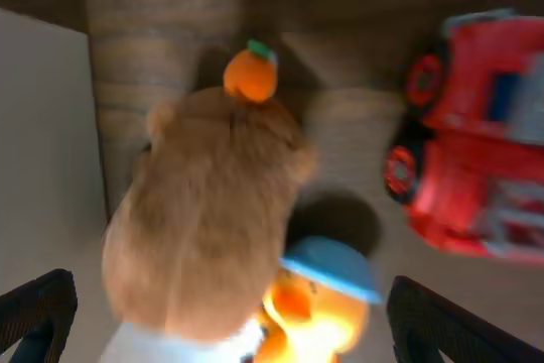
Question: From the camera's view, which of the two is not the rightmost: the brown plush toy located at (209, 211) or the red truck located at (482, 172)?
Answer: The brown plush toy.

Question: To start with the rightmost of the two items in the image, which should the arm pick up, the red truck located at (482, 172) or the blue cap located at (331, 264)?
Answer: The red truck.

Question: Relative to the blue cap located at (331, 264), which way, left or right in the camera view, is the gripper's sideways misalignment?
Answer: Left.

